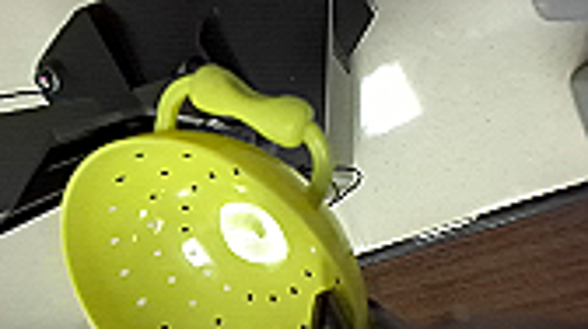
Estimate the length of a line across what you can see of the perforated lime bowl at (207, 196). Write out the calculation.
True size: about 11.1 cm
Edges: (64, 196), (323, 196)
Apparent size = 323 - 64 = 259 px
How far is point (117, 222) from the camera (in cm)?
14.8
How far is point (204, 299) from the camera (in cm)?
15.6
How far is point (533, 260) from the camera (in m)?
0.769
